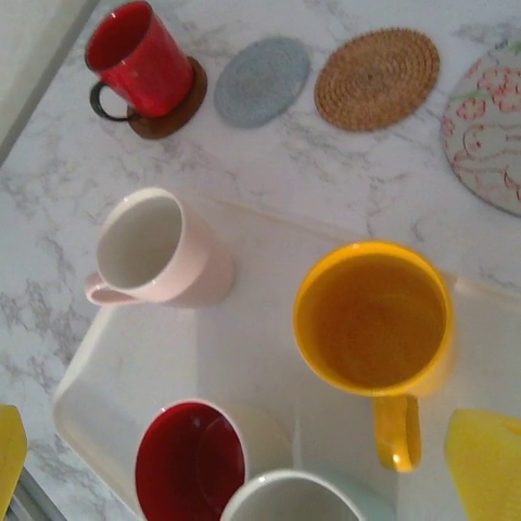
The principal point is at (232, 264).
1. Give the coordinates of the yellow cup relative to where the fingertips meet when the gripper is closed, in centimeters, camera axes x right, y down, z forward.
(10.0, 0.3, 21.1)
